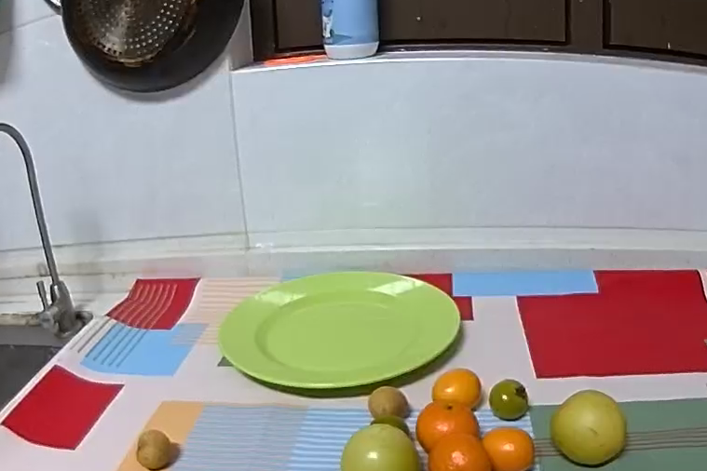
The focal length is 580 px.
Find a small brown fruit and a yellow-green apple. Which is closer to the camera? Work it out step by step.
Small brown fruit: pixel (387, 401), depth ≈ 40.2 cm
Yellow-green apple: pixel (588, 427), depth ≈ 34.6 cm
Depths: 34.6 < 40.2
Answer: yellow-green apple
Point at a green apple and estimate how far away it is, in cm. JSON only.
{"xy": [380, 464], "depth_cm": 32.5}
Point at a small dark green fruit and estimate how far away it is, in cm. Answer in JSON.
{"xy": [509, 399], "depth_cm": 40.3}
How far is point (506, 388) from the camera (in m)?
0.407
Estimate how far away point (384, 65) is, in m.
0.546
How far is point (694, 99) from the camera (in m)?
0.543
